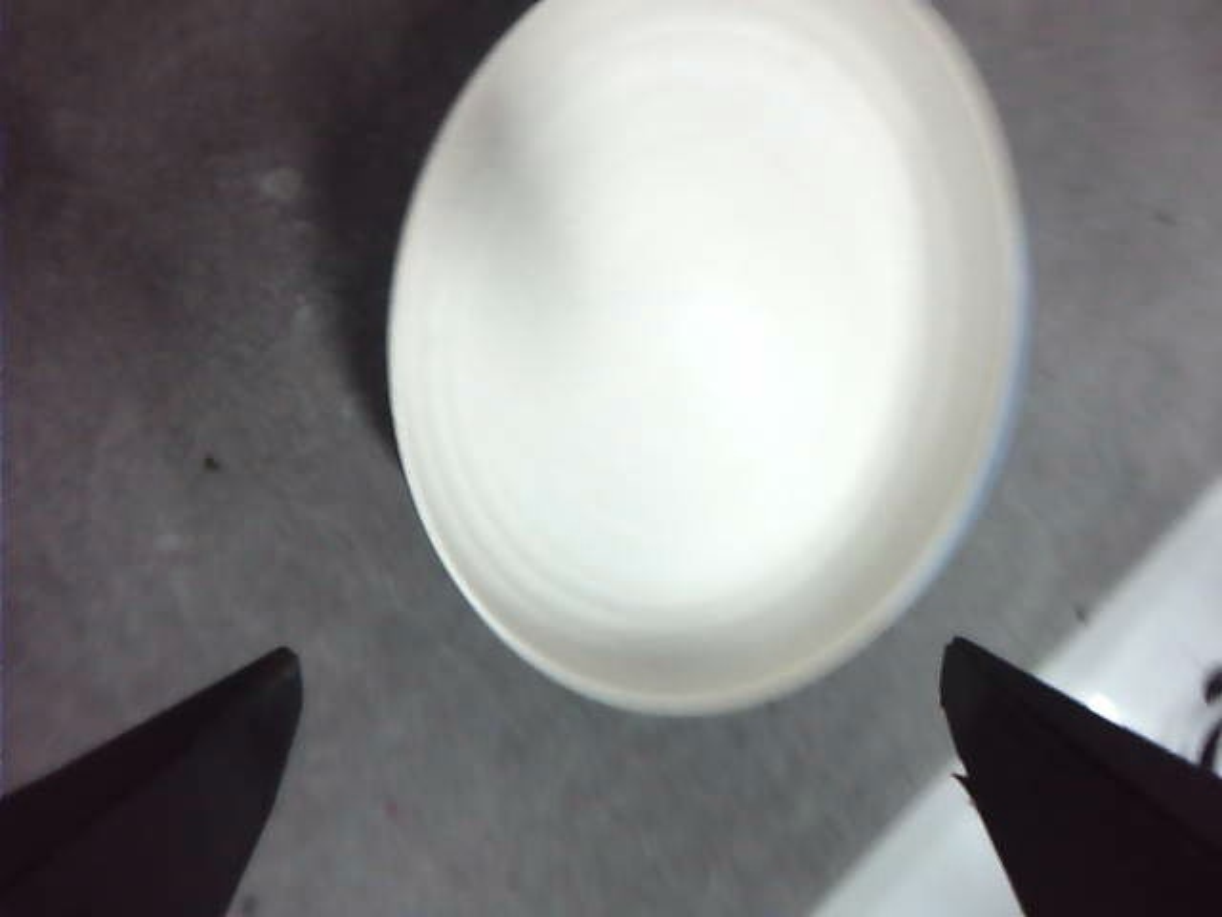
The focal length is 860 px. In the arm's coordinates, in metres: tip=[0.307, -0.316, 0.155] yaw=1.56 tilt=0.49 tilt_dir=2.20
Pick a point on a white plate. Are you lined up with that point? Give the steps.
White plate: pixel (707, 314)
Where the gripper would land: (464, 549)
Offset right in the picture ≈ 0.075 m
Offset up in the picture ≈ 0.063 m
Picture right, in the arm's axes = (cos(yaw), sin(yaw)) = (cos(1.56), sin(1.56)) = (0.011, 1.000)
Picture up, in the arm's axes = (-sin(yaw), cos(yaw)) = (-1.000, 0.011)
Move = offset right · picture right + offset up · picture up = 0.075 · (0.011, 1.000) + 0.063 · (-1.000, 0.011) = (-0.062, 0.076) m
Target = tip + move = (0.307, -0.316) + (-0.062, 0.076) = (0.245, -0.240) m
Length of the move = √((-0.062)² + 0.076²) = 0.098 m
Lined up (within 0.02 m)? 0.098 ≥ 0.02, so no
